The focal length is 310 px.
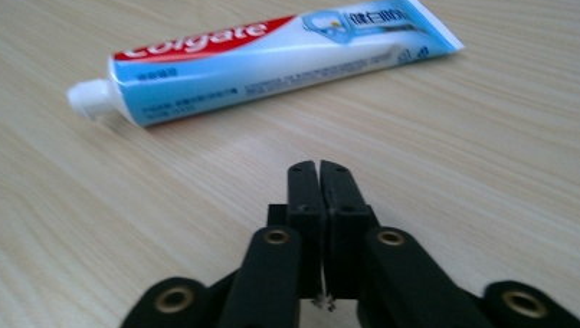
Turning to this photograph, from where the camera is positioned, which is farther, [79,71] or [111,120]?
[79,71]

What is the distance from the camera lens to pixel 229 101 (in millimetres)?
161

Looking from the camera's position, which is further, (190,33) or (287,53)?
(190,33)

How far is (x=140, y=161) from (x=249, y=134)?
57 mm

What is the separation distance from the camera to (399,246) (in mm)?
67

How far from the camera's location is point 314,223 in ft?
0.249

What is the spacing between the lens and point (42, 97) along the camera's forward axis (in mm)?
185

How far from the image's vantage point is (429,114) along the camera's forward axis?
16.3 cm

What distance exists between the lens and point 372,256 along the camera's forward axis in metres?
0.065

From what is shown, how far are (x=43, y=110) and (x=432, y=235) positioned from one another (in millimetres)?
217

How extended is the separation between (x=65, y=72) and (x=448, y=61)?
238 mm

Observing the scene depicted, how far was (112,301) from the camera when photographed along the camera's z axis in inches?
4.72

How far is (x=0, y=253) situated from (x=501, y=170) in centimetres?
22.5

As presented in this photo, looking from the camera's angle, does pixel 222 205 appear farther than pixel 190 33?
No

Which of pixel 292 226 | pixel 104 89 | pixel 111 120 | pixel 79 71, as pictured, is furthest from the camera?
pixel 79 71

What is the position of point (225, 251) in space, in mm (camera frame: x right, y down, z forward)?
(-27, 36, 129)

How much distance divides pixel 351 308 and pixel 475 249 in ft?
0.191

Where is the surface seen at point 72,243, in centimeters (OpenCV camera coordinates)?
(-9.4, 3.5, 13.3)

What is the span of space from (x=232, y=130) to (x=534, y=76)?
0.169 m

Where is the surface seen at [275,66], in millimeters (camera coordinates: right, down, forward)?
(-7, -49, 156)

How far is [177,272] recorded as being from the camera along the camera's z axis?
0.125m

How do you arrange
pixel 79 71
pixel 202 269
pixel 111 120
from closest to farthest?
pixel 202 269
pixel 111 120
pixel 79 71

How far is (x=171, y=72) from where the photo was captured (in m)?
0.144
